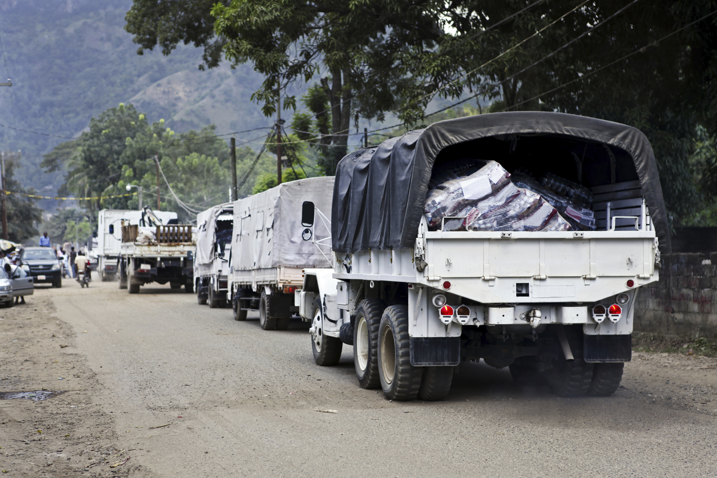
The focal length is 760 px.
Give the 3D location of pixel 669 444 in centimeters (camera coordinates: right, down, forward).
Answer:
(264, 174, 645)

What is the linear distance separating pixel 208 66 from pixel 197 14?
2983 millimetres

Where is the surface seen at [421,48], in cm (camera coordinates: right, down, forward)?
(181, -549, 2186)

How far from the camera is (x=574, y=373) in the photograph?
27.8 ft

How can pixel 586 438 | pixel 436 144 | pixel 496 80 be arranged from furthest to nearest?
1. pixel 496 80
2. pixel 436 144
3. pixel 586 438

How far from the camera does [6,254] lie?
42.7 metres

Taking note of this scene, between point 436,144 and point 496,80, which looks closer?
point 436,144

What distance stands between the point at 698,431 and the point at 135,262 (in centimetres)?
2681

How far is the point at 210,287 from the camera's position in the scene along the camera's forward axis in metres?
24.2

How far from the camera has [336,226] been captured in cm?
1085

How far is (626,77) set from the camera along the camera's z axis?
54.2 feet

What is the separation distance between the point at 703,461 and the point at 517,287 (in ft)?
7.98

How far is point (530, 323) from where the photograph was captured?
25.4 ft

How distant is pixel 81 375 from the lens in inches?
423

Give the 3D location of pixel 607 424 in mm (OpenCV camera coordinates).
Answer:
(2348, 1757, 7175)

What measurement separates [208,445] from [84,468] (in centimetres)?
104

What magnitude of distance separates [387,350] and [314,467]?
10.0ft

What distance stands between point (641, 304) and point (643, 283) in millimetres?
6442

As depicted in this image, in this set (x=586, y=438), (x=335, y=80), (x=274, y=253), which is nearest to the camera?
(x=586, y=438)

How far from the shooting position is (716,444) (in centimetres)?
645

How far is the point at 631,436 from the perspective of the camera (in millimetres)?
6706

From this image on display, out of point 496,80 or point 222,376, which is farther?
point 496,80

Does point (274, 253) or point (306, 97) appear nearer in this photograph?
point (274, 253)
